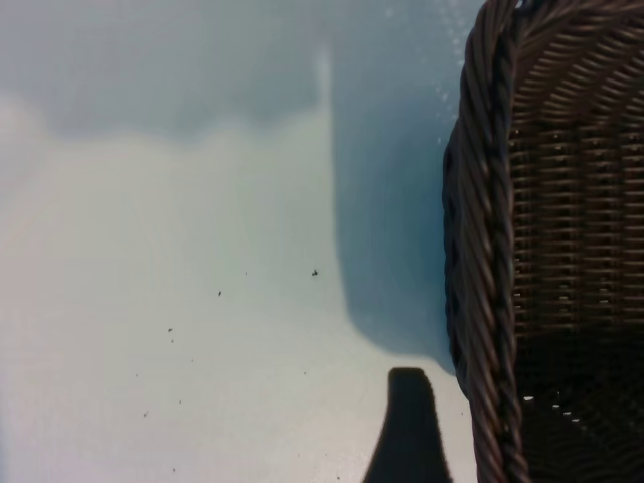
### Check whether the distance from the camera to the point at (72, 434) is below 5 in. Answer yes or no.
no

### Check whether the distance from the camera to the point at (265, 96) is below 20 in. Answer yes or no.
yes

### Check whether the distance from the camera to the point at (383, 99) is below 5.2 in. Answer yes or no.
no

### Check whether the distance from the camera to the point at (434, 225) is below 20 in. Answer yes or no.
yes

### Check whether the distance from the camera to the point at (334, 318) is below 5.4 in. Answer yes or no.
no

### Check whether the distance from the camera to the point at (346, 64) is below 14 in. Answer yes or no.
yes

